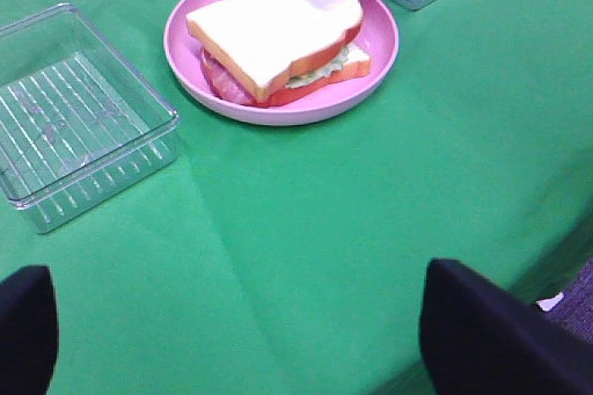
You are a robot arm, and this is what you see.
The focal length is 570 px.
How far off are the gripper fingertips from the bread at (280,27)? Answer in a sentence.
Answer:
Distance from the claw tips to the bread at (280,27) is estimated at 394 mm.
